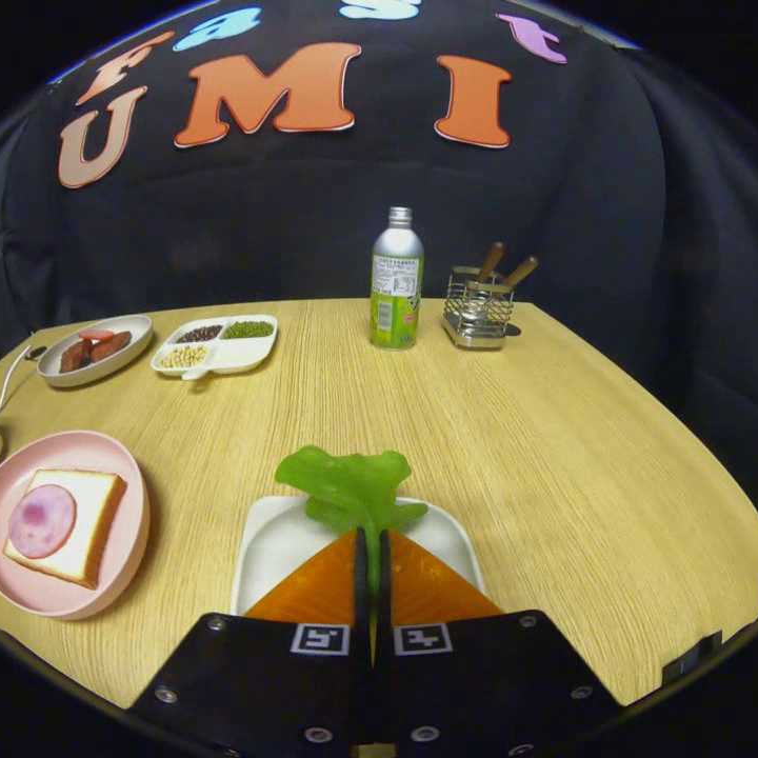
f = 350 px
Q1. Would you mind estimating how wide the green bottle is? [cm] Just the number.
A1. 6.5

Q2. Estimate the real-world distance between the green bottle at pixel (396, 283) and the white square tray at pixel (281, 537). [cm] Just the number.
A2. 34.7

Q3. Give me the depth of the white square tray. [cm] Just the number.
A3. 20.3

